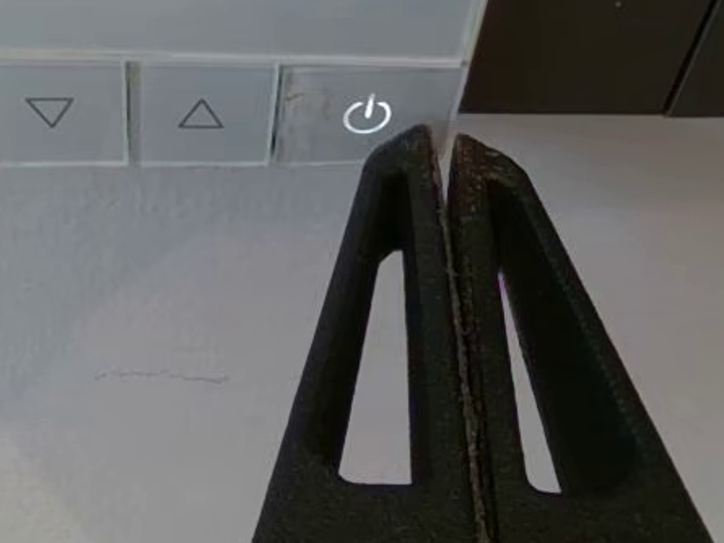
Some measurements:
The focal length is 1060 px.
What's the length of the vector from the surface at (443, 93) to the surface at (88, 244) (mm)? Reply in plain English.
63 mm
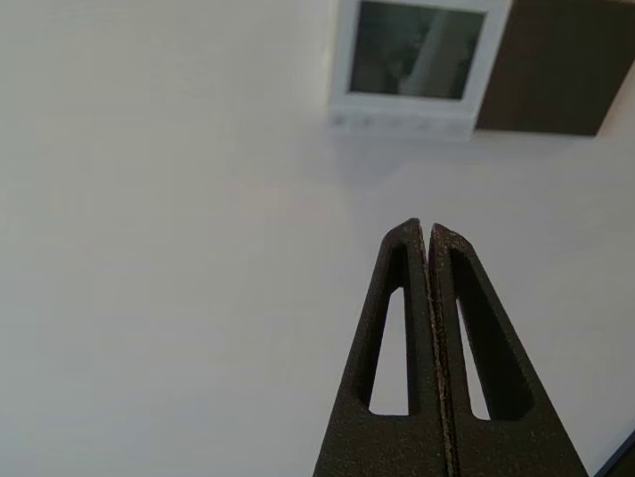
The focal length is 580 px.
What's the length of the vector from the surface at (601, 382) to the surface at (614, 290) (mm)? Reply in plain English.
149 mm
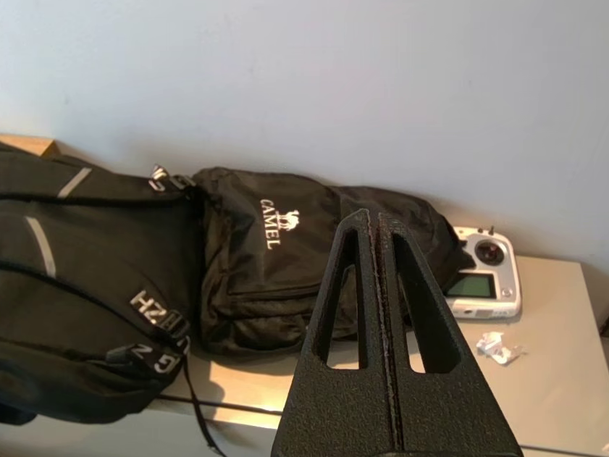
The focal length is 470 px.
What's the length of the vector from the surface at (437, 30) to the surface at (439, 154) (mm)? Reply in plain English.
185 mm
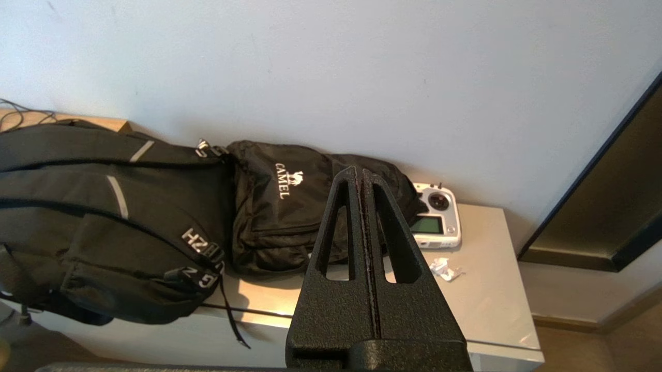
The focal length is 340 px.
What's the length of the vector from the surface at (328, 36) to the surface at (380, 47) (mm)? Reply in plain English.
90 mm
